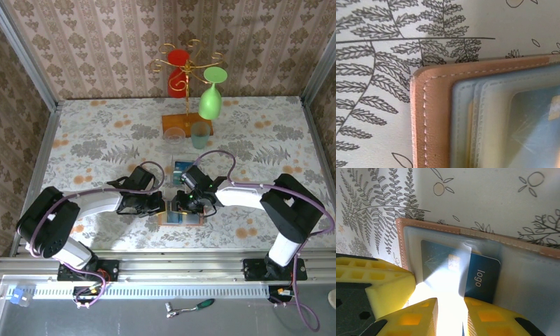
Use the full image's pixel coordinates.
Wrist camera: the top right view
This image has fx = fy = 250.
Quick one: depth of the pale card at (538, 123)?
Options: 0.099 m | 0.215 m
0.099 m

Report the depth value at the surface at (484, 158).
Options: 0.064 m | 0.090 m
0.090 m

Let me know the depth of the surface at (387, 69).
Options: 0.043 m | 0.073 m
0.073 m

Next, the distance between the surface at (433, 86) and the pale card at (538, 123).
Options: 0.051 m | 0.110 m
0.051 m

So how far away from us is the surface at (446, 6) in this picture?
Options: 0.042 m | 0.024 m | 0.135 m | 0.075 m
0.075 m

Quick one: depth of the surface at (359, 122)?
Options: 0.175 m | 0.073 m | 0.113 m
0.073 m

